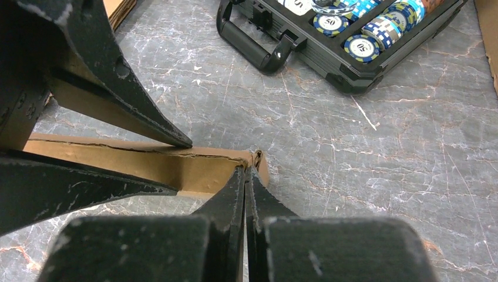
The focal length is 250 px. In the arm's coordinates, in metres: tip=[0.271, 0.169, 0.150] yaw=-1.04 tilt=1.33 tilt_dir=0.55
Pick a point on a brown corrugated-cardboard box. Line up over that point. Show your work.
Brown corrugated-cardboard box: pixel (196, 168)
Spot straight below the gripper: (256, 213)
Gap right in the image ≈ -0.031 m
Gap up in the image ≈ 0.004 m
Image right, in the arm's axes = (cos(yaw), sin(yaw)) = (cos(-1.04), sin(-1.04)) = (0.506, -0.862)
Image up, in the arm's axes = (-sin(yaw), cos(yaw)) = (0.862, 0.506)
Move = gap right · image right + gap up · image up = -0.031 · (0.506, -0.862) + 0.004 · (0.862, 0.506) = (-0.012, 0.029) m
Goal = tip + move = (0.271, 0.169) + (-0.012, 0.029) = (0.259, 0.198) m
Length of the move = √((-0.012)² + 0.029²) = 0.031 m
Lined up before moving (within 0.02 m)? 0.031 ≥ 0.02, so no
